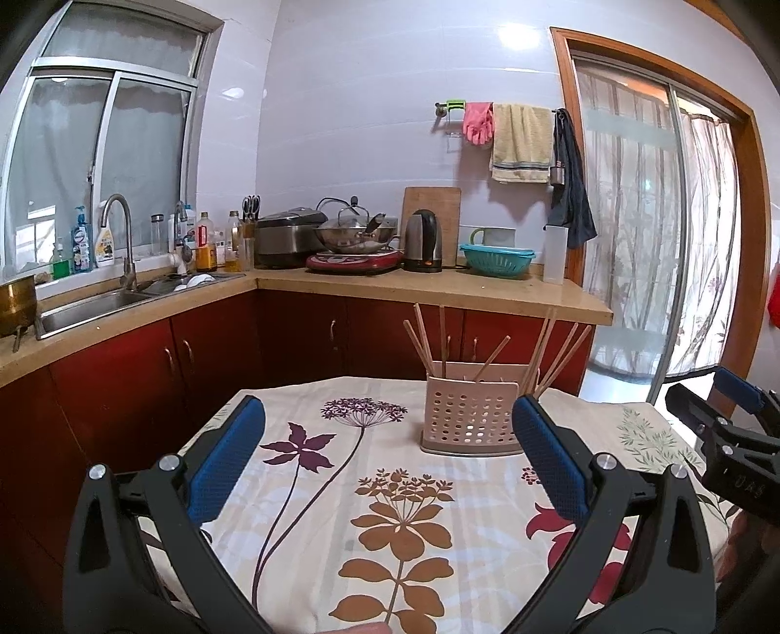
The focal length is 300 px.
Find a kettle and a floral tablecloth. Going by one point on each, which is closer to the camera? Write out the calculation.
Kettle: at (423, 242), depth ≈ 105.0 cm
Floral tablecloth: at (390, 511), depth ≈ 34.3 cm
Comparison: 34.3 < 105.0
Closer: floral tablecloth
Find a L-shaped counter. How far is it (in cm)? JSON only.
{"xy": [429, 287], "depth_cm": 83.4}
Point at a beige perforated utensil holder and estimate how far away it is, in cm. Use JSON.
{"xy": [470, 415], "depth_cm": 42.8}
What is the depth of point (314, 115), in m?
1.340
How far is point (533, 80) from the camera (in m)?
0.935
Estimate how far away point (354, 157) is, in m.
1.335
